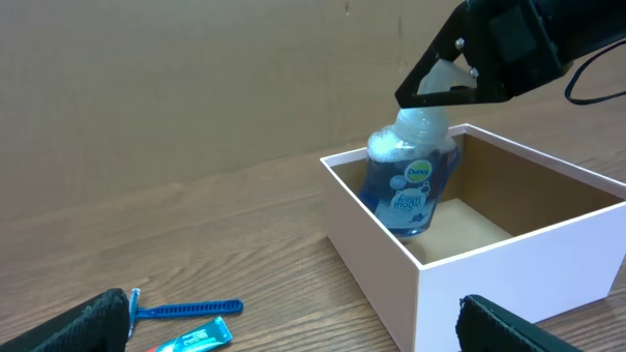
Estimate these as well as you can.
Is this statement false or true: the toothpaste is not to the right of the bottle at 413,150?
True.
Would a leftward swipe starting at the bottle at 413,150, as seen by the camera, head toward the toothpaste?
Yes.
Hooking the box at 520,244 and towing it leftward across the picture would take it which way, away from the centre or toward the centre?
Toward the centre.
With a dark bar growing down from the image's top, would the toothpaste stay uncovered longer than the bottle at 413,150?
Yes.
